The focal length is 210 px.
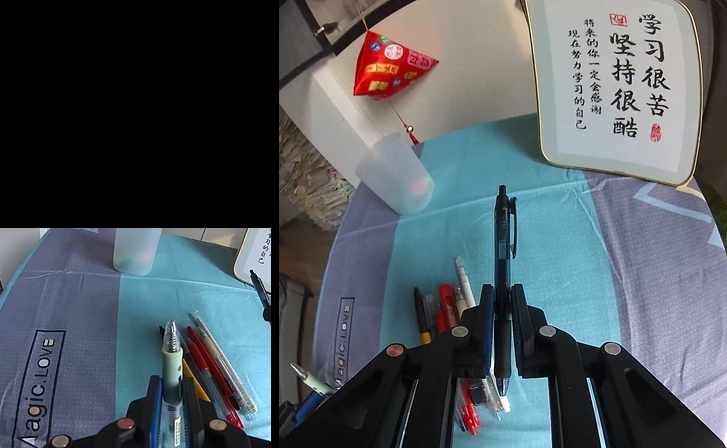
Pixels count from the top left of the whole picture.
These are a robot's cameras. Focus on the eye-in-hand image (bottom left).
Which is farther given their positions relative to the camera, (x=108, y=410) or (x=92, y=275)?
(x=92, y=275)

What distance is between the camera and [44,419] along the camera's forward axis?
0.594 ft

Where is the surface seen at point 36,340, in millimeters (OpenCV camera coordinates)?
(-118, 3, 234)

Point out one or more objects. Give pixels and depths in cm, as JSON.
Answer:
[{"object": "frosted cup", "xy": [137, 240], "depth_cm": 28.2}, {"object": "pale green pen", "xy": [172, 381], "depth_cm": 11.1}]

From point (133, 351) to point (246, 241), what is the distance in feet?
0.975

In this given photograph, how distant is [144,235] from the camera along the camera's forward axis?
0.904 feet

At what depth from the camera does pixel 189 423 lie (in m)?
0.078

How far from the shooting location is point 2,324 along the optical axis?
237 millimetres

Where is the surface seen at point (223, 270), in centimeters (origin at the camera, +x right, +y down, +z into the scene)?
(16.9, -13.3, 37.8)

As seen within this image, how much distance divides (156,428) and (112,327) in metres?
0.191

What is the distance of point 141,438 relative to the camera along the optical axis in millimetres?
75

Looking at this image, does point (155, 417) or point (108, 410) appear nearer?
point (155, 417)

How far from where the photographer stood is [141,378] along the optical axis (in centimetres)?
22.3

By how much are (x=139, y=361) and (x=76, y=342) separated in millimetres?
76

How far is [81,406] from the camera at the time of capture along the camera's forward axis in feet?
0.641

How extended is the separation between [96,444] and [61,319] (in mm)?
212

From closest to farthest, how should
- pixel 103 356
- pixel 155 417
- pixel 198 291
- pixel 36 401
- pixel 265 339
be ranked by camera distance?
pixel 155 417
pixel 36 401
pixel 103 356
pixel 265 339
pixel 198 291

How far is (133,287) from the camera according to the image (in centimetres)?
30.9
